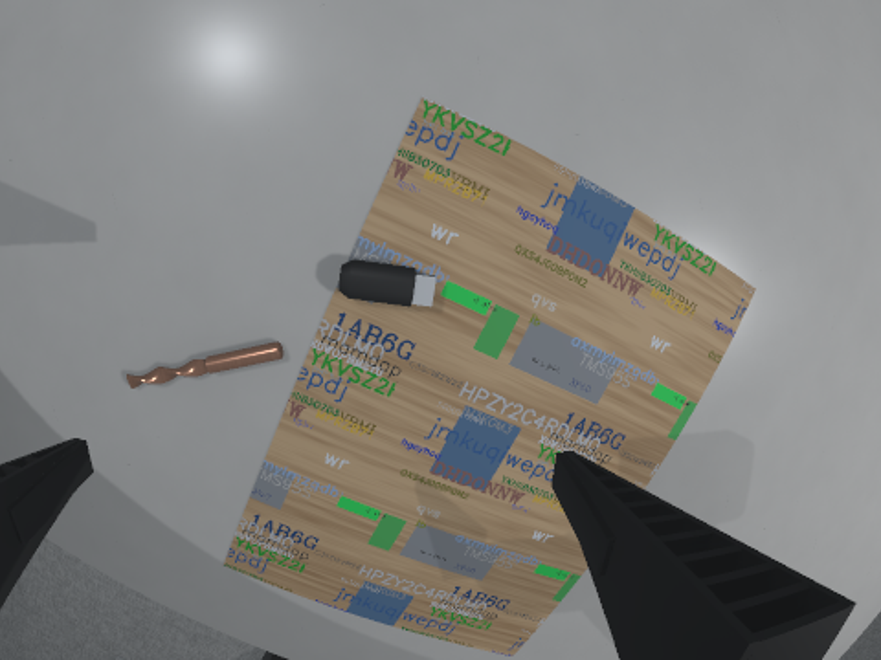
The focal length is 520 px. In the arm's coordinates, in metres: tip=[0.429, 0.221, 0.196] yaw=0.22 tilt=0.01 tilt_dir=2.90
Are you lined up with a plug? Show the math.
Plug: pixel (386, 283)
Where the gripper would land: (361, 300)
Offset right in the image: about 0.014 m
Offset up in the image: about 0.011 m
Image right, in the arm's axes = (cos(yaw), sin(yaw)) = (cos(0.22), sin(0.22)) = (0.976, 0.218)
Image up, in the arm's axes = (-sin(yaw), cos(yaw)) = (-0.218, 0.976)
Move = offset right * image right + offset up * image up = 0.014 * (0.976, 0.218) + 0.011 * (-0.218, 0.976) = (0.011, 0.014) m
Goal = tip + move = (0.429, 0.221) + (0.011, 0.014) = (0.440, 0.235) m
Length of the move = sqrt(0.011^2 + 0.014^2) = 0.018 m
Lined up (within 0.02 m)? 0.018 < 0.02, so yes
